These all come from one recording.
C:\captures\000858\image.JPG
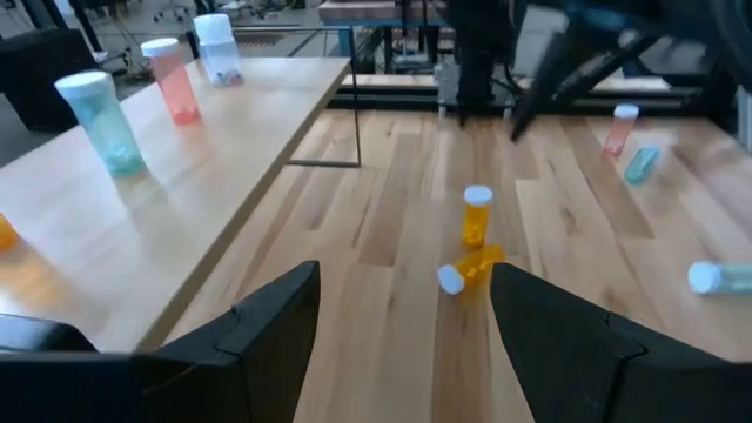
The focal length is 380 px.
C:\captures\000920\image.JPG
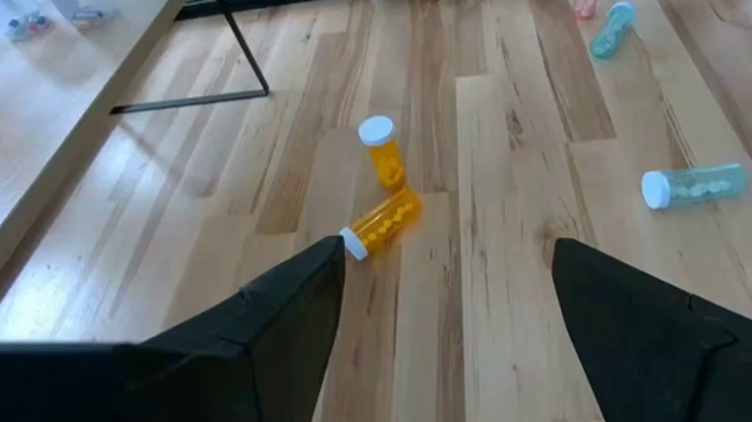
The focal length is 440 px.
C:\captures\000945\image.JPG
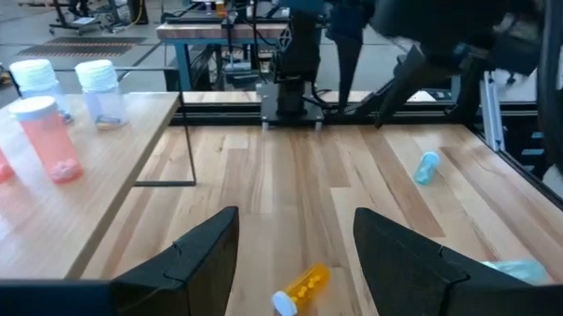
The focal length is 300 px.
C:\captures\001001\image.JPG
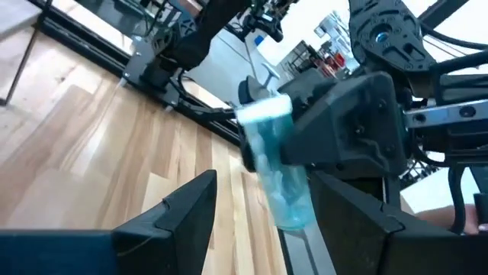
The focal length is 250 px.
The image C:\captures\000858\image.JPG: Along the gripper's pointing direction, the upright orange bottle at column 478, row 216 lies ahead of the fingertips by 0.256 metres.
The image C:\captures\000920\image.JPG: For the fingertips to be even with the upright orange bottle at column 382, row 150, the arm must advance 0.232 metres.
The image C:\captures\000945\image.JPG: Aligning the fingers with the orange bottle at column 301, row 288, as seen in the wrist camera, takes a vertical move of 0.169 metres down.
